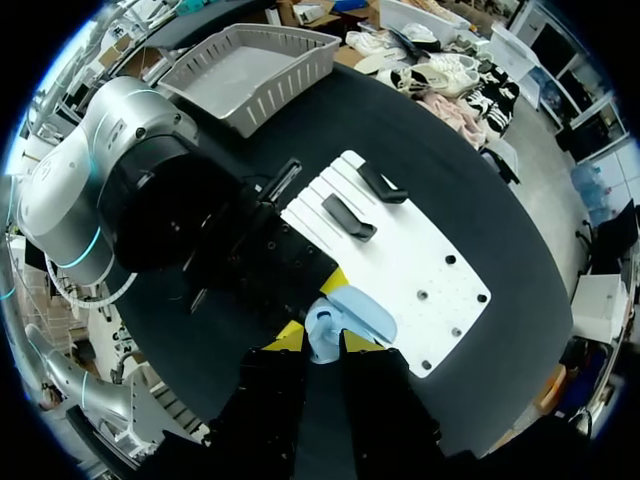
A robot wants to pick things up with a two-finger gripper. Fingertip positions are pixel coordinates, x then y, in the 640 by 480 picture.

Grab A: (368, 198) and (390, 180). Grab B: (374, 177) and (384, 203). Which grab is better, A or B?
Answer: A

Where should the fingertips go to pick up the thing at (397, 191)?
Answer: [[368, 199], [390, 178]]

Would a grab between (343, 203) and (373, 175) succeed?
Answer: No

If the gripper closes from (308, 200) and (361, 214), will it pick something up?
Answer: No

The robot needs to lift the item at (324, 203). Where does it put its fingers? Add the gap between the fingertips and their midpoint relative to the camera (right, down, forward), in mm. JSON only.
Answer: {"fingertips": [[335, 234], [359, 209]], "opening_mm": 42, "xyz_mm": [27, -35, 249]}

